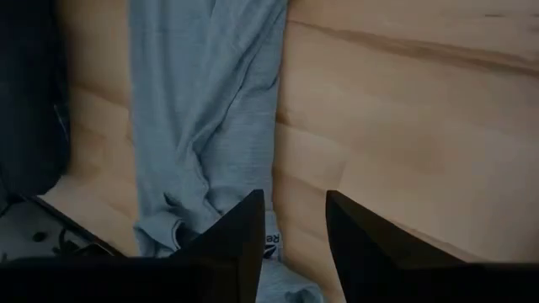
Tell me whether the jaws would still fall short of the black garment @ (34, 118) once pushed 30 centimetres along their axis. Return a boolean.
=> false
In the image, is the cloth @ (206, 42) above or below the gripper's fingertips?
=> In the image, the cloth @ (206, 42) is above the gripper's fingertips.
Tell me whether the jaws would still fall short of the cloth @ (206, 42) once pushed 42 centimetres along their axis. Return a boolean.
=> false
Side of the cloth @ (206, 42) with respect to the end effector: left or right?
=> Left for the cloth @ (206, 42).
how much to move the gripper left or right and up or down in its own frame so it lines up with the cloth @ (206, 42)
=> To line the gripper up with the cloth @ (206, 42) in its own frame, it should move 7.8 centimetres to the left and 6.4 centimetres up.
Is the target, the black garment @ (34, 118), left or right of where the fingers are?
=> Looks like left.
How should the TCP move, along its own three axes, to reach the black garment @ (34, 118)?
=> Shift 30.4 centimetres to the left, 2.2 centimetres down and 23.3 centimetres forward.
